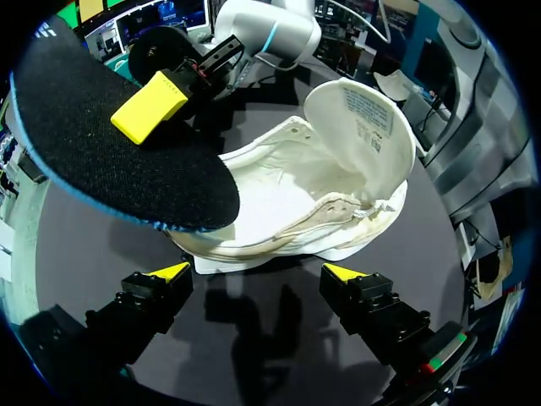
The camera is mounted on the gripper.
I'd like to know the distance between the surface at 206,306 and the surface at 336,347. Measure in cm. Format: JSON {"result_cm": 15.7}
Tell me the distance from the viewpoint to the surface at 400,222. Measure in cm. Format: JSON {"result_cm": 21.6}
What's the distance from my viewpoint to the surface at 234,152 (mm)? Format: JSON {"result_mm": 150}
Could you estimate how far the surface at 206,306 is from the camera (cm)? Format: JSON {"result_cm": 16.3}
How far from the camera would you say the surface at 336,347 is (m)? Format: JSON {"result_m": 0.143}
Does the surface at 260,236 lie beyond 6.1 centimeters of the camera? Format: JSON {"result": true}
